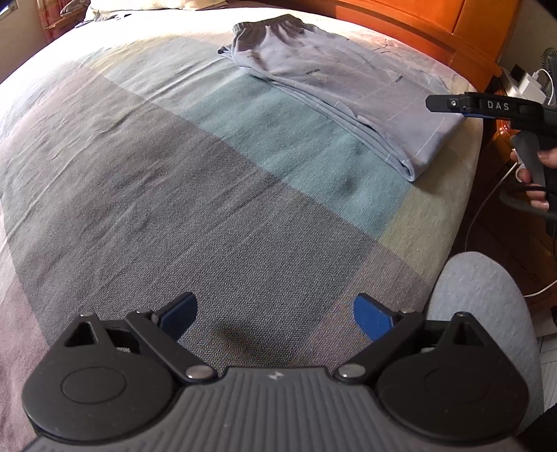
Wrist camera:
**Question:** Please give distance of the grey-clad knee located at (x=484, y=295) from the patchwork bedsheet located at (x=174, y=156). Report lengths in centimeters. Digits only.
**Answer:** 28.5

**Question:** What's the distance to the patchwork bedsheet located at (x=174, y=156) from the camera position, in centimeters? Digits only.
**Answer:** 22.0

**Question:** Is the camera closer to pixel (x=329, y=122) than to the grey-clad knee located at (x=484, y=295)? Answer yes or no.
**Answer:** no

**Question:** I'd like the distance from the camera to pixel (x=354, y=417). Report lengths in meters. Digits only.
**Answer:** 0.044

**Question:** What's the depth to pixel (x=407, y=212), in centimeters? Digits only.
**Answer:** 20.3

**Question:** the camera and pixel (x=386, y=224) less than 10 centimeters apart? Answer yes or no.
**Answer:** no

